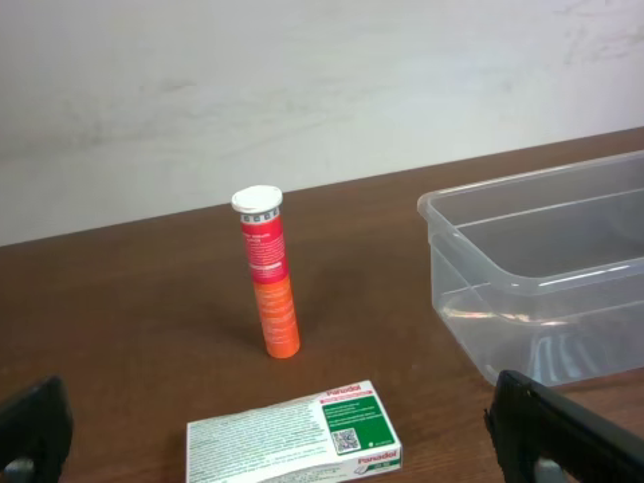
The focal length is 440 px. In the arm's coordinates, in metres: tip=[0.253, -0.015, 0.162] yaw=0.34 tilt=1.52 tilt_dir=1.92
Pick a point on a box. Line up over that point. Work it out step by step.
Box: pixel (568, 306)
Spot straight below the gripper: below the picture
Error right in the picture ≈ 0.148 m
Error up in the picture ≈ 0.129 m
Picture right, in the arm's axes = (cos(yaw), sin(yaw)) = (cos(0.34), sin(0.34)) = (0.943, 0.333)
Picture up, in the arm's axes = (-sin(yaw), cos(yaw)) = (-0.333, 0.943)
Move = error right * picture right + error up * picture up = 0.148 * (0.943, 0.333) + 0.129 * (-0.333, 0.943) = (0.097, 0.171) m
Goal = tip + move = (0.253, -0.015) + (0.097, 0.171) = (0.350, 0.156) m
Distance to move = sqrt(0.097^2 + 0.171^2) = 0.197 m
Lined up before moving (within 0.02 m)? 0.197 >= 0.02, so no
